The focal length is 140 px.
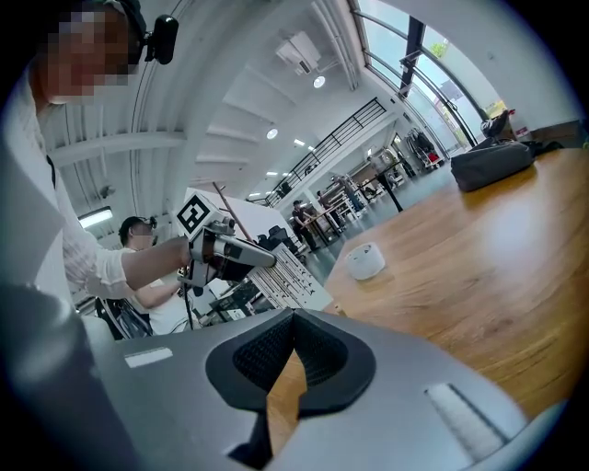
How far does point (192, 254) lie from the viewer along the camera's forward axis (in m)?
0.195

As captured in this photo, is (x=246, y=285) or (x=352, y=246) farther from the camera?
(x=246, y=285)

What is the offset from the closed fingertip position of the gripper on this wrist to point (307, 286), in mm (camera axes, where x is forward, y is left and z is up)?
(128, -30, -34)

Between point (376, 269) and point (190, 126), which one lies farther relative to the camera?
point (190, 126)

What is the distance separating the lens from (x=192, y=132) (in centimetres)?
122.1

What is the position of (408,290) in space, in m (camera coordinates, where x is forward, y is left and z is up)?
(0.216, -0.219, -0.103)

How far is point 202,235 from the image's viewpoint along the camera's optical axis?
0.634 ft

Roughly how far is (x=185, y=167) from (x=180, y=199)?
0.733 metres

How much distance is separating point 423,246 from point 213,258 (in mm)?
490

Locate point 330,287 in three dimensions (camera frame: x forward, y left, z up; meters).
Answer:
(0.444, -0.121, -0.170)

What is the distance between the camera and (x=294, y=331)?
0.313 feet

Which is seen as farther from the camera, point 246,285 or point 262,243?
point 262,243

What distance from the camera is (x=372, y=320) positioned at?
0.707 ft

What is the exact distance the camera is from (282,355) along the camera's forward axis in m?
0.084

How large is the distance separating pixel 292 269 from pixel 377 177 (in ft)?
5.669

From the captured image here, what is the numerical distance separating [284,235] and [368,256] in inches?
124.48

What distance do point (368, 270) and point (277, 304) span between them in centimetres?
25.8

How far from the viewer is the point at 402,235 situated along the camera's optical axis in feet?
1.374

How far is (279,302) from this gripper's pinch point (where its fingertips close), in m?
0.146

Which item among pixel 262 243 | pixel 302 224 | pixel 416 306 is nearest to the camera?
pixel 416 306

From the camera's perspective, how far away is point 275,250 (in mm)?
248

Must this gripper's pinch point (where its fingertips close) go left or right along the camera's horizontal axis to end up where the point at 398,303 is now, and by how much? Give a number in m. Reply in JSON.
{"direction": "right", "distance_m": 0.199}

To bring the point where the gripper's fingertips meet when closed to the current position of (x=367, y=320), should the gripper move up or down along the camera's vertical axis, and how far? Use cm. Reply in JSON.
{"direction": "down", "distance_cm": 10.5}

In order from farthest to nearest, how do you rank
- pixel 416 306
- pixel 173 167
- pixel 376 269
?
pixel 173 167
pixel 376 269
pixel 416 306

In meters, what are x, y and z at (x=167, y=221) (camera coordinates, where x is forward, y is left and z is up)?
(2.335, 2.684, 0.334)

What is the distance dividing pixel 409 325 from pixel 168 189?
3.087 metres

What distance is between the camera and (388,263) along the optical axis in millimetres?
342
